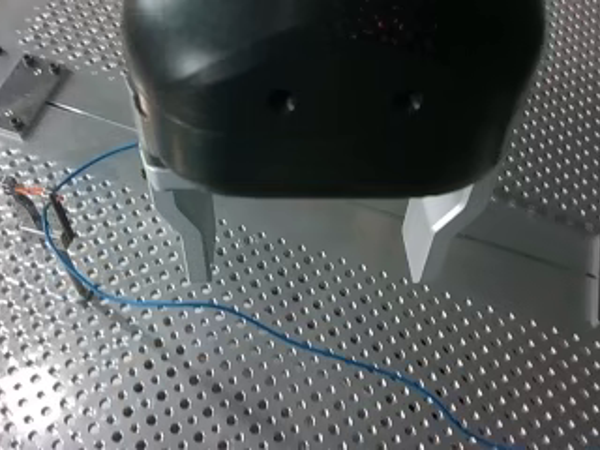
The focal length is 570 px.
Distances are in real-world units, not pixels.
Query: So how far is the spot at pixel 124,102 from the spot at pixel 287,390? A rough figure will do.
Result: Around 345 millimetres.
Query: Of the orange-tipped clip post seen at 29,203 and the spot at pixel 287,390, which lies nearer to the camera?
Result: The orange-tipped clip post seen at 29,203.
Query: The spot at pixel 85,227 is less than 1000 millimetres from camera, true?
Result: Yes.
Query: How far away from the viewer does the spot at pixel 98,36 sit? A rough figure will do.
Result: Around 639 millimetres.
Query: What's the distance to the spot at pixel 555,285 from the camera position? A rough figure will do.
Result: Around 555 millimetres.
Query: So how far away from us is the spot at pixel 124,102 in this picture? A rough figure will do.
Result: Around 599 millimetres.
